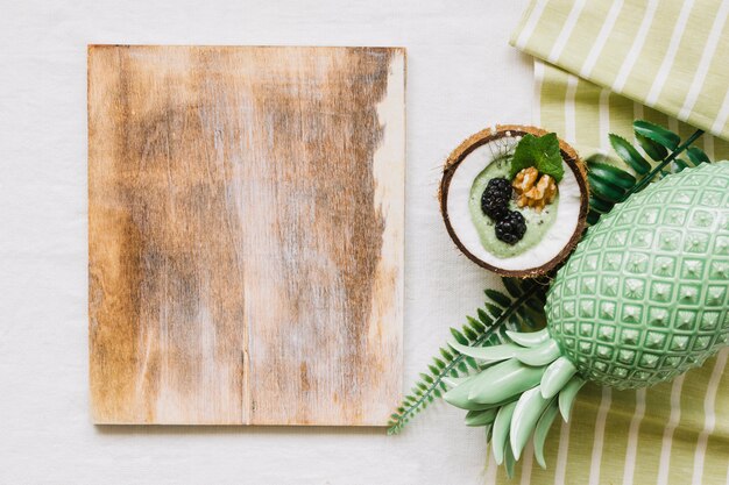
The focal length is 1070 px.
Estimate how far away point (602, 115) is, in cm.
83.9
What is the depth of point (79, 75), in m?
0.87
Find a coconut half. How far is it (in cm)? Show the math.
Position in the image: (461, 195)
Edges: (448, 157), (574, 247)
Span in the image = √((574 - 448)² + (247 - 157)²) = 155 px
True span ≈ 11.3 cm
Distance from the camera = focal length · true span / span in the image = 1070 · 11.3 / 155 = 78.0 cm
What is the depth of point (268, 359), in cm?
86.1
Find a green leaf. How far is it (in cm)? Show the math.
Position in the image: (474, 339)
Edges: (388, 429), (532, 283)
Span in the image = √((532 - 388)² + (429 - 283)²) = 205 px
True span ≈ 16.0 cm
Distance from the camera = focal length · true span / span in the image = 1070 · 16.0 / 205 = 83.5 cm
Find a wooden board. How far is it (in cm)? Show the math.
Position in the image: (246, 234)
Edges: (242, 422), (246, 49)
Span in the image = √((246 - 242)² + (422 - 49)²) = 373 px
True span ≈ 29.7 cm
Distance from the camera = focal length · true span / span in the image = 1070 · 29.7 / 373 = 85.2 cm
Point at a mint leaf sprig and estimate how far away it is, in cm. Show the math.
Position in the image: (538, 156)
Edges: (514, 152), (561, 158)
Span in the image = √((561 - 514)² + (158 - 152)²) = 47 px
True span ≈ 3.4 cm
Distance from the camera = focal length · true span / span in the image = 1070 · 3.4 / 47 = 77.4 cm
